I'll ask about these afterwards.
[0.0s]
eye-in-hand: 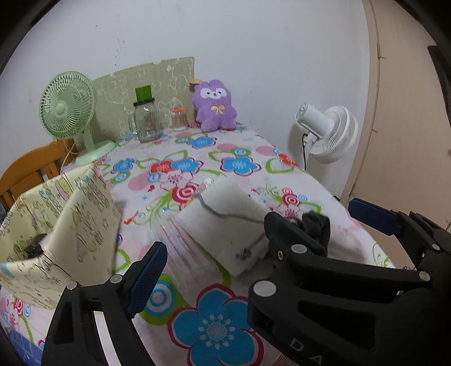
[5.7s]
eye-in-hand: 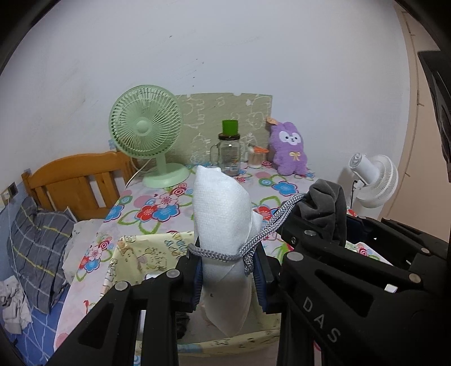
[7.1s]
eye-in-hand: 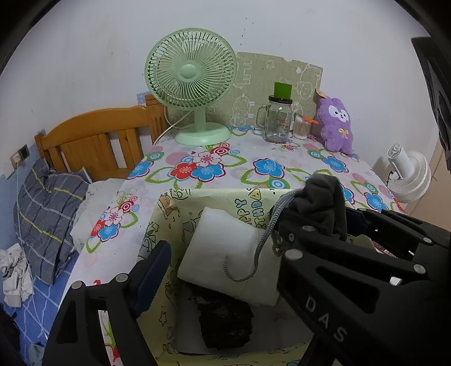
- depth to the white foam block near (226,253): 14.6 cm
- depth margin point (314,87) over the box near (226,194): 32.6 cm
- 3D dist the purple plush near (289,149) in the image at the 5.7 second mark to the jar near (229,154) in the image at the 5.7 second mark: 22.2 cm
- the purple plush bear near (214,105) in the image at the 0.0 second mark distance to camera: 51.5 cm
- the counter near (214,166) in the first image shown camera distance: 34.6 cm
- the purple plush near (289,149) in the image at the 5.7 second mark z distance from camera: 58.4 cm
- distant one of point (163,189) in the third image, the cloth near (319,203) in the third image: point (163,189) in the third image
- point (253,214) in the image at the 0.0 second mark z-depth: 16.8 cm
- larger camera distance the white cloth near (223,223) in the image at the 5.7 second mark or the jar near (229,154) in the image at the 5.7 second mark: the jar
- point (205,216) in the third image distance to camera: 16.2 cm
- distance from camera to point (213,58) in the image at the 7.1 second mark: 29.1 cm
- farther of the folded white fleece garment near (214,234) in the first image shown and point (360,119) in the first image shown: point (360,119) in the first image shown
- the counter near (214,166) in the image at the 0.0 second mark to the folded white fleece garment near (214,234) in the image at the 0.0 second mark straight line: 20.9 cm
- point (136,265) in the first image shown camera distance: 8.2 cm
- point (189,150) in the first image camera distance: 42.1 cm
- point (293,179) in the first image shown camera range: 30.3 cm
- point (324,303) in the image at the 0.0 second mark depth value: 4.2 cm
